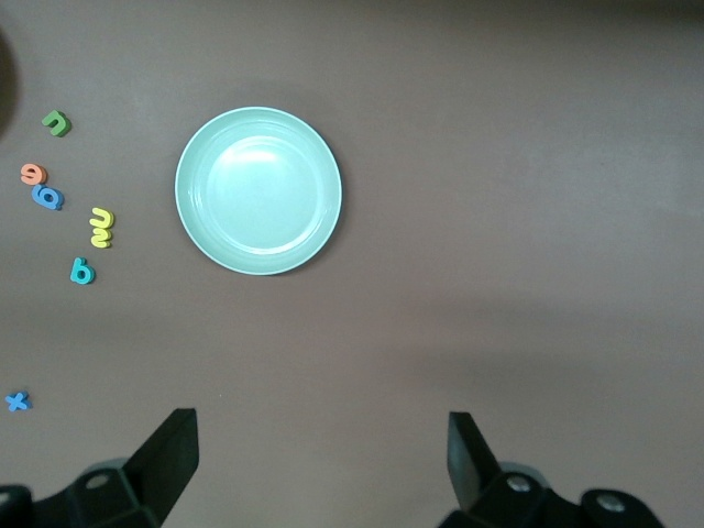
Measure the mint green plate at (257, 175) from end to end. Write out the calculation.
Real size ≈ 19.7 cm
Edge pixels: (198, 131), (317, 250)
Size in pixels = √((317 - 198)² + (250 - 131)²) = 168 px
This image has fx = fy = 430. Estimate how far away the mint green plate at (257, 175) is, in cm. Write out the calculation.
Depth = focal length × real size / size in pixels = 430 × 19.7 / 168 = 50.4 cm
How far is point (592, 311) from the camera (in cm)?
56.1
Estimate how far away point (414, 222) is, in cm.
54.1
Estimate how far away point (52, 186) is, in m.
0.53
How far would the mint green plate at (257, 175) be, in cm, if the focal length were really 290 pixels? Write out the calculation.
Depth = focal length × real size / size in pixels = 290 × 19.7 / 168 = 34.0 cm
